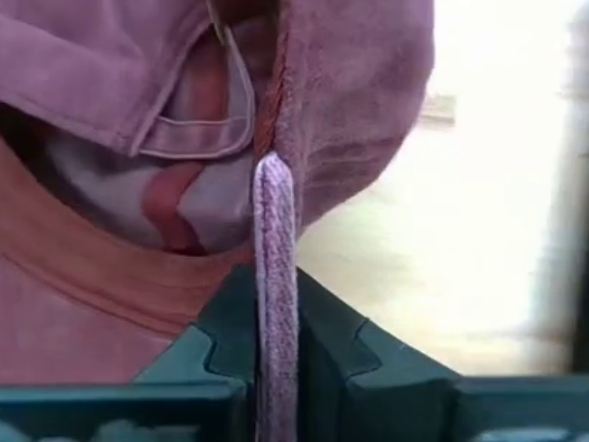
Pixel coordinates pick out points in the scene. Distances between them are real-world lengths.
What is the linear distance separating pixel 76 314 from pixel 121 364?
2.5 cm

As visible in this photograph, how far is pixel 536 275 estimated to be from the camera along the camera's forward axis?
0.186 m

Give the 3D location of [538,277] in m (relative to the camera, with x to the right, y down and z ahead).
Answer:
(0.089, 0.021, 0.186)

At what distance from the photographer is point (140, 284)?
0.527 ft

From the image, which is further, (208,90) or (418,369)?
(208,90)

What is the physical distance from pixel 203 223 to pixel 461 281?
100 millimetres

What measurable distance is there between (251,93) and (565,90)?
4.47 inches

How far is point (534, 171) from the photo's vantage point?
7.19 inches

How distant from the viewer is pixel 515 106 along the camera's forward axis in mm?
181

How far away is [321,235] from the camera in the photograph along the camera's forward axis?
0.604 ft

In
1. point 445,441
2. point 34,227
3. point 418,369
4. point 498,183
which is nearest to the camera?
point 445,441

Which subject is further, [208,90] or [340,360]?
[208,90]

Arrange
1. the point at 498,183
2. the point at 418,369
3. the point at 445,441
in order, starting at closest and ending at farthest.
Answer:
the point at 445,441 → the point at 418,369 → the point at 498,183

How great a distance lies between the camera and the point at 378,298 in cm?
18.6

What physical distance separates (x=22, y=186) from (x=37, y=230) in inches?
0.67

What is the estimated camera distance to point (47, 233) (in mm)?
157

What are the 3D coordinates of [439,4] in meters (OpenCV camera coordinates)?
(0.053, -0.080, 0.178)

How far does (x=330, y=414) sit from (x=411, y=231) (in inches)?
4.94

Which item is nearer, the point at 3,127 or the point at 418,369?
the point at 418,369

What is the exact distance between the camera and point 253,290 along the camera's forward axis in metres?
0.089

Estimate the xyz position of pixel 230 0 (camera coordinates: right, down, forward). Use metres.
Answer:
(-0.023, -0.080, 0.165)

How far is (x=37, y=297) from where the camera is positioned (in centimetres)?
16.1

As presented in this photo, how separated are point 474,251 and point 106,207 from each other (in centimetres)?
14.1
